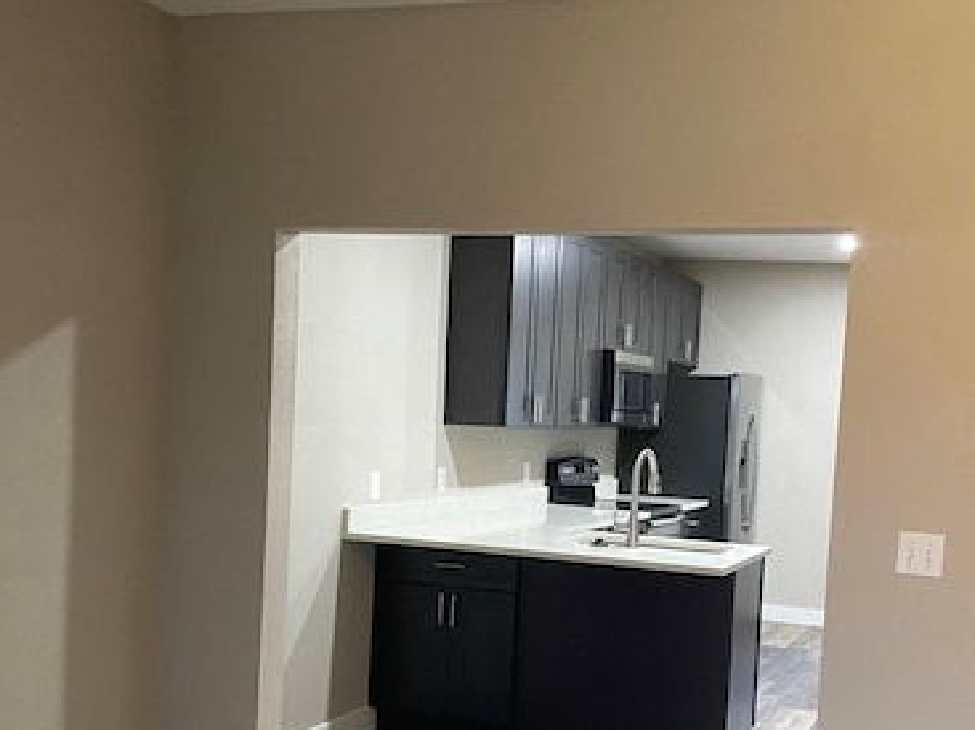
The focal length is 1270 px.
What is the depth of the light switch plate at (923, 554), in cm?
315.6
